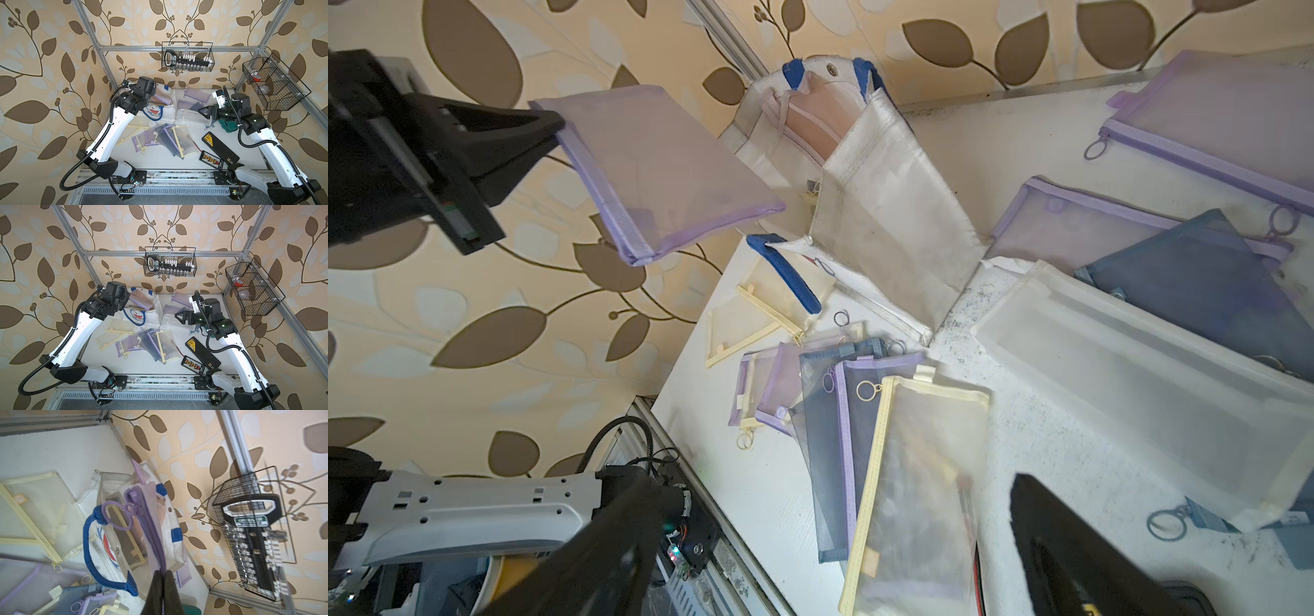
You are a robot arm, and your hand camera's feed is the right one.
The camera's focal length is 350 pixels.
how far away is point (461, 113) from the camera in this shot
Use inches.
about 9.6 in
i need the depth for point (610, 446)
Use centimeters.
about 81.1 cm
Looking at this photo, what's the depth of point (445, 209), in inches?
about 9.3 in
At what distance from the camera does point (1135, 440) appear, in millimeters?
about 288 mm
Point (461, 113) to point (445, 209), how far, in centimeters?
about 6.7 cm
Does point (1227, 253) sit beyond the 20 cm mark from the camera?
yes
